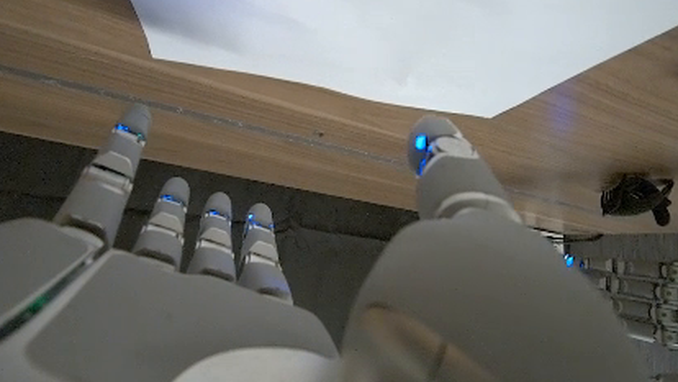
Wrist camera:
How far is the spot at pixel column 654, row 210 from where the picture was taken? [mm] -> 472
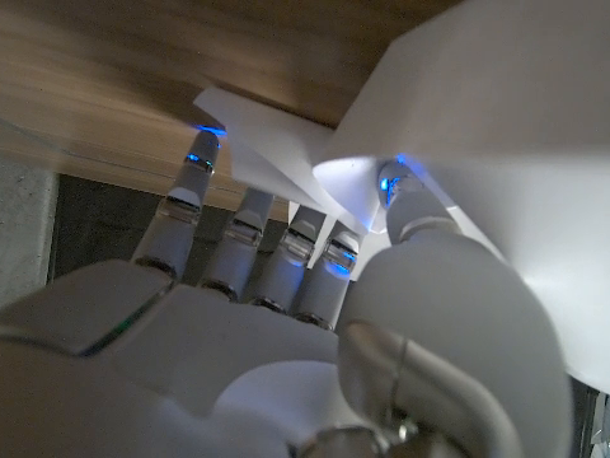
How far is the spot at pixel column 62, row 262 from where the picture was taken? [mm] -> 660
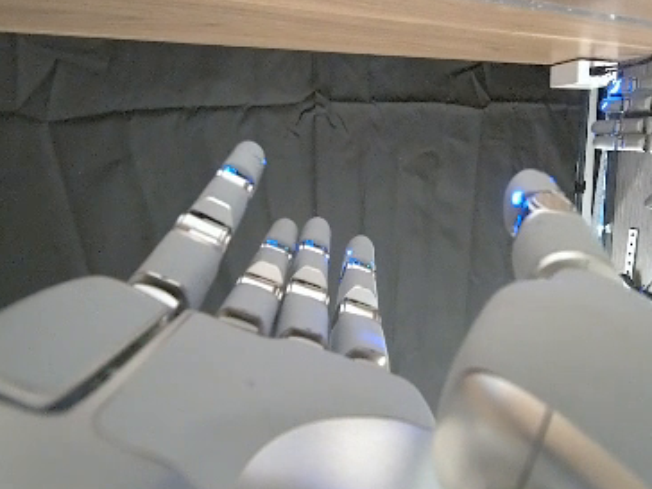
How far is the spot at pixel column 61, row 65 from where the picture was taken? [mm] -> 585
